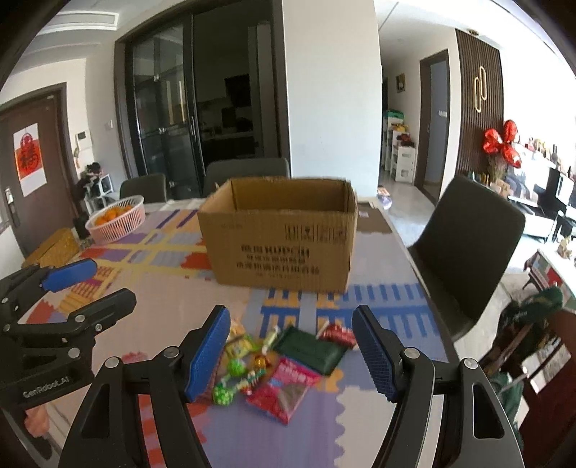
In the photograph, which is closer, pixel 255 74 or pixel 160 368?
pixel 160 368

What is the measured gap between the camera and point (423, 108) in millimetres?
2418

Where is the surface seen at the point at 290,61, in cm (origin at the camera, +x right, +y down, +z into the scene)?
(-0.3, -115.3, 101.2)

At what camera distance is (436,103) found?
223.7cm

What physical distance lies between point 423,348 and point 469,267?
1.520 ft

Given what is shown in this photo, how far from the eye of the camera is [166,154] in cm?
159.8

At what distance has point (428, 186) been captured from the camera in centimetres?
294.0

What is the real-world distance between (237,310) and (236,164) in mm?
691

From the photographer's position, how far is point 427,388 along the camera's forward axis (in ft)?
0.17

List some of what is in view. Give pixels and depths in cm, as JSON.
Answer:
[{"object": "pink-red packet", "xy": [284, 391], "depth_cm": 21.5}, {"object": "dark green packet", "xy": [311, 347], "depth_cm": 26.9}, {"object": "open cardboard box", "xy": [281, 234], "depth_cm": 30.3}]

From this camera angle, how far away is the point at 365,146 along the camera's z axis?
128.3 centimetres

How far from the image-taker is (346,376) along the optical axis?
0.24 m

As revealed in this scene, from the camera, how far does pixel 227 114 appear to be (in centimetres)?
316.7

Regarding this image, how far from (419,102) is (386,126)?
91.4cm

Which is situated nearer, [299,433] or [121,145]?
[299,433]

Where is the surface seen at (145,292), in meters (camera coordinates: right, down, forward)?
(-0.295, 0.089, 0.375)

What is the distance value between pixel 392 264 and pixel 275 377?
31.5cm
